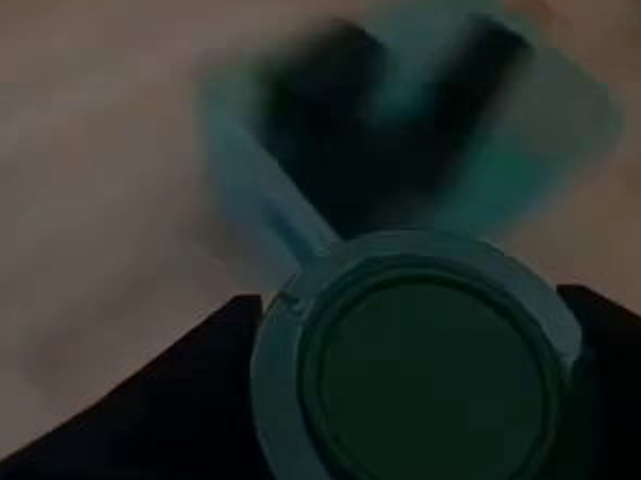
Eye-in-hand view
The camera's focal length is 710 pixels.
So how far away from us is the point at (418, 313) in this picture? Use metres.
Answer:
About 0.09 metres
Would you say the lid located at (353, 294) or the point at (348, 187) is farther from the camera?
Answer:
The point at (348, 187)
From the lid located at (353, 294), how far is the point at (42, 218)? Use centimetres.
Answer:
About 28 centimetres
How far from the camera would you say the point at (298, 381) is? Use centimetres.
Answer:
About 9 centimetres
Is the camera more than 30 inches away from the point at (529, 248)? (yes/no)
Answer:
No
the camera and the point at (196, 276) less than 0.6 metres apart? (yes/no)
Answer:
Yes
